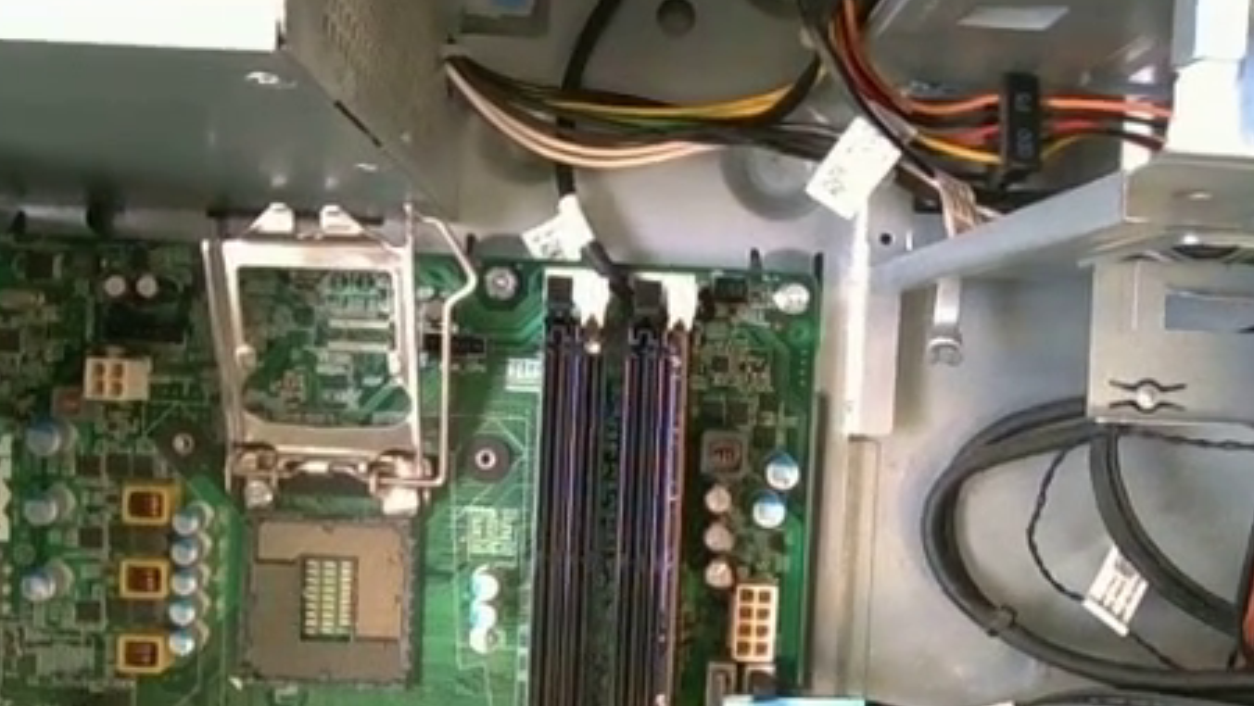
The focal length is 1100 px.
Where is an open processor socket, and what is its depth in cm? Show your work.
Position in the image: (326, 604)
Edge pixels: (250, 599), (411, 604)
Apparent span = √((411 − 250)² + (604 − 599)²) = 161 px
True span ≈ 4.0 cm
Depth = focal length × true span ÷ apparent span = 1100 × 4.0 ÷ 161 = 27.3 cm
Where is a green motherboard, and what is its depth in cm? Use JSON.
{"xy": [73, 576], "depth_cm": 27.0}
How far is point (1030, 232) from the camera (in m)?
0.171
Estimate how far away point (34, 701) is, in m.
0.272
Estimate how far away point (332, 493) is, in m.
0.270
